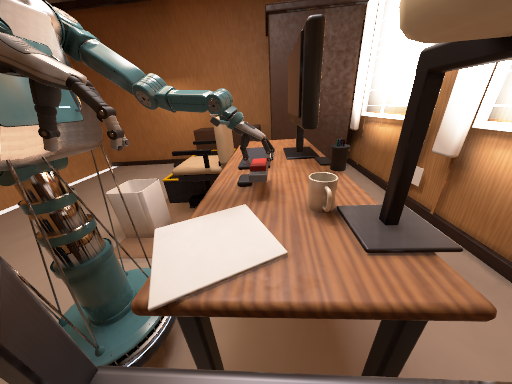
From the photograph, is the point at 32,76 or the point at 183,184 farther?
the point at 183,184

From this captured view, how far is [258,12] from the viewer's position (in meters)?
2.94

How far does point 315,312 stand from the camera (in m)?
0.28

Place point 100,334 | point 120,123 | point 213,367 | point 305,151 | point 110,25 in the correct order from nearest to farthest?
point 213,367
point 100,334
point 305,151
point 110,25
point 120,123

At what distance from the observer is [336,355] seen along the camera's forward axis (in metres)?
0.81

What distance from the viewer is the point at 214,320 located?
984 millimetres

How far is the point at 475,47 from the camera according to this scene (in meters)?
0.23

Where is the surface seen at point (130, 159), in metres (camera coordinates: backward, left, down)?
(-4.127, 2.815, -0.729)

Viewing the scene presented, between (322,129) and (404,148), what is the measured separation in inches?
107.79

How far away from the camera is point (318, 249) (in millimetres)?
387

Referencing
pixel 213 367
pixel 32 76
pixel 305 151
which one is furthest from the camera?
pixel 305 151

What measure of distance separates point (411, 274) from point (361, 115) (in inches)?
111.92

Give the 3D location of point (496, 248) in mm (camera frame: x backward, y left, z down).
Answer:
(-1159, -1515, 356)

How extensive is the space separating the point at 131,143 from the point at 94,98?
4.56m

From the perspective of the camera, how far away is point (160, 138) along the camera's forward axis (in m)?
3.89

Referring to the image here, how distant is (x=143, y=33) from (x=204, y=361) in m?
4.49

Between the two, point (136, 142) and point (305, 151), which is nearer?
point (305, 151)

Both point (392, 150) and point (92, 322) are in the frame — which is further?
point (392, 150)

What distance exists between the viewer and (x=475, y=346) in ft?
2.66

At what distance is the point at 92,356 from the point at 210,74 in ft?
12.57

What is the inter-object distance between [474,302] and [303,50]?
85.6cm

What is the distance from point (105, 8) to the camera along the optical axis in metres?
3.02

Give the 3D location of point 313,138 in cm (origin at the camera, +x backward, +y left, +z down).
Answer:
(-290.1, -90.7, -84.4)
